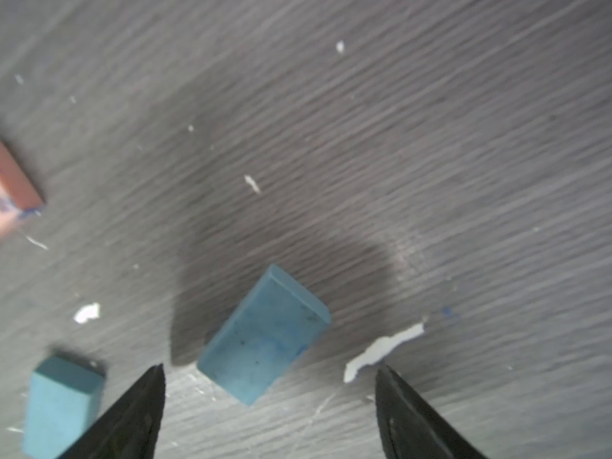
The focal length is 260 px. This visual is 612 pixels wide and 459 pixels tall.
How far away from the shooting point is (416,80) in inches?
2.84

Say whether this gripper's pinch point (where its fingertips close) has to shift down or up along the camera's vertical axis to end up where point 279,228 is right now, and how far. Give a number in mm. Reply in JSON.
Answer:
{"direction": "up", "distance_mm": 51}

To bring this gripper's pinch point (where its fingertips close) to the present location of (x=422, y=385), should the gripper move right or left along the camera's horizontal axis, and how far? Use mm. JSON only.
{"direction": "right", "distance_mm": 52}

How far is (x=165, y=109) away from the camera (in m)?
0.073

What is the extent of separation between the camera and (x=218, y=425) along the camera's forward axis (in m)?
0.104

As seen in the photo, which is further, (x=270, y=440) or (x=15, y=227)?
(x=270, y=440)

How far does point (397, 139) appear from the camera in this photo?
76mm

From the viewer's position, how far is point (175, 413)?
0.337ft

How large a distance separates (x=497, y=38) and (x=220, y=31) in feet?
0.233

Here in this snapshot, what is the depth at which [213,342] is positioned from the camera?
8.5 cm

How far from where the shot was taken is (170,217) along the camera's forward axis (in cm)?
8.1

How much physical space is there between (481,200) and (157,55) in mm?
101

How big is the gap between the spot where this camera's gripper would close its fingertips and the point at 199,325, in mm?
34

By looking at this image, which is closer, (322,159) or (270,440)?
(322,159)

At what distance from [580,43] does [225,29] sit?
0.290ft

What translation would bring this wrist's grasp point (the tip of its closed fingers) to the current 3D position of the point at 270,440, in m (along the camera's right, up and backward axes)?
(-0.005, -0.031, -0.011)

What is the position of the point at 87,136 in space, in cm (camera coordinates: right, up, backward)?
(-6.9, 2.7, -7.4)

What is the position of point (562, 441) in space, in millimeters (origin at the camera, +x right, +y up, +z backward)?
(91, -70, -103)

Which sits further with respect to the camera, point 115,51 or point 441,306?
point 441,306

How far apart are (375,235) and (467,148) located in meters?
0.033

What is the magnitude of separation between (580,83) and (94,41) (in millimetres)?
130

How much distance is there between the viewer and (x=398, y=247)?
0.276 feet

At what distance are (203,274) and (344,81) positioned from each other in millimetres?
71

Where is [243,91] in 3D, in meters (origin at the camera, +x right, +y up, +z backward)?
(-0.018, 0.037, -0.072)

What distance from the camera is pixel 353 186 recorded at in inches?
3.11
